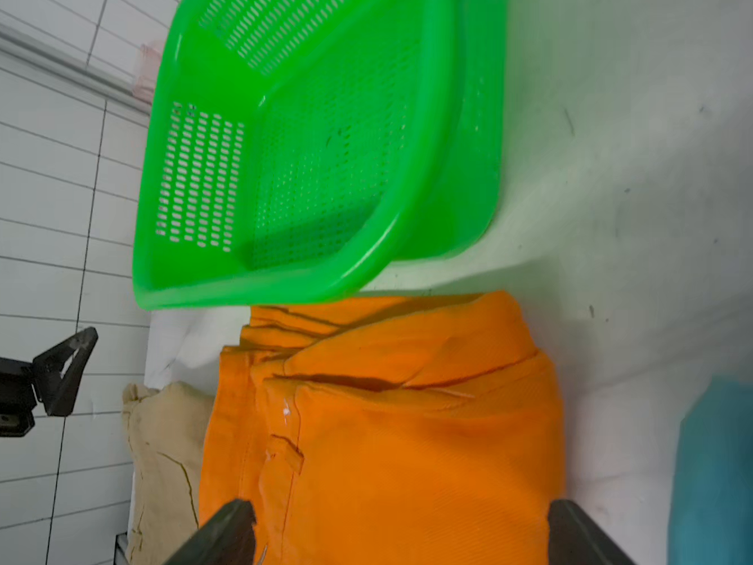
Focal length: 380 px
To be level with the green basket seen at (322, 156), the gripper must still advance 28.6 cm.
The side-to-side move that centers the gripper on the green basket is 7.4 cm to the left.
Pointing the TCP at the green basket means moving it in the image up.
